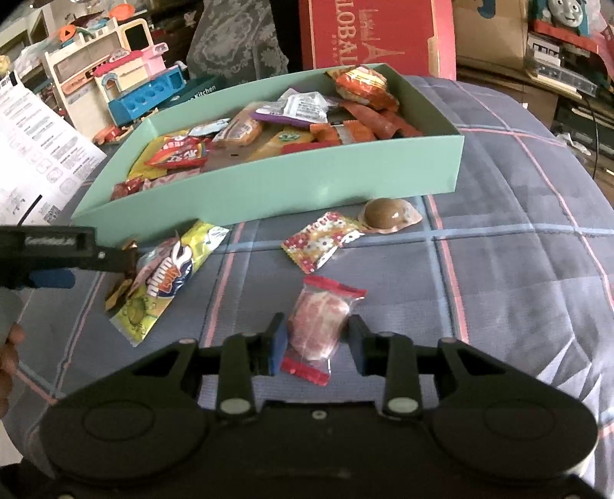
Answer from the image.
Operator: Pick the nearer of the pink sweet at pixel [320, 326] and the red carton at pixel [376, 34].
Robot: pink sweet
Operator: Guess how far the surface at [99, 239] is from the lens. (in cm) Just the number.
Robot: 24.0
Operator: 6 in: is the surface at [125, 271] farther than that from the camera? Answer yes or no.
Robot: yes
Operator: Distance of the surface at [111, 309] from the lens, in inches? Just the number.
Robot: 8.1
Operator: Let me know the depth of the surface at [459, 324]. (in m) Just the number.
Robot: 0.157
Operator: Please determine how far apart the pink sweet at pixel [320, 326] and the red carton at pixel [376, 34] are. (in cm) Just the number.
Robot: 61.2
